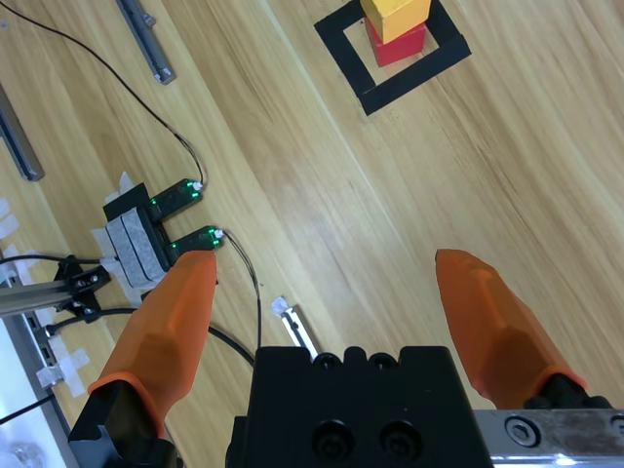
A string stretched from the point at column 98, row 350 to the point at column 602, row 287 would measure 487 millimeters.
The z-distance from the camera to the point at column 79, row 253 is 413 millimeters.
From where the picture was taken, the point at column 567, row 333 is about 316 millimeters away.
Of the point at column 602, row 287 and the point at column 349, row 386, the one with the larger depth is the point at column 602, row 287.
The distance from the camera to the point at column 98, row 350 exceeds that to the point at column 549, row 149 by 96 millimeters.
The point at column 109, row 85 appears at a camera distance of 401 millimeters.
